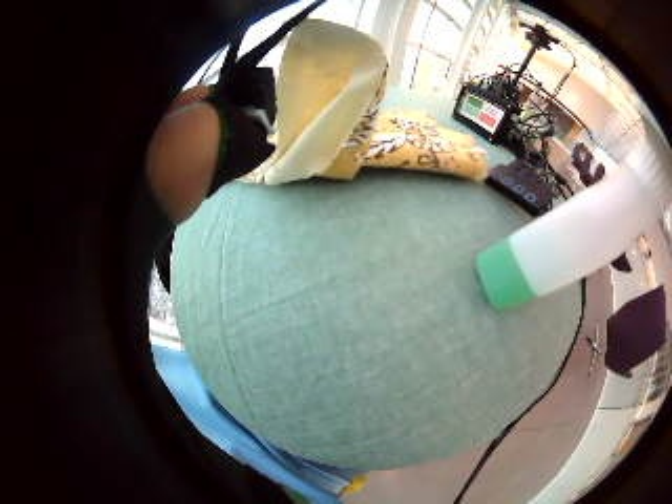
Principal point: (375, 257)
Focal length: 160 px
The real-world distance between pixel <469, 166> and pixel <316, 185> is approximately 0.180 metres.
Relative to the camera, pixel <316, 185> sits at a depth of 0.165 metres.
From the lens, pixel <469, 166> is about 0.153 metres away.
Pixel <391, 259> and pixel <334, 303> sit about 0.057 metres from each other.
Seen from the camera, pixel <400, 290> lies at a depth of 0.121 metres.
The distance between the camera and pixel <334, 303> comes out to 0.117 metres.
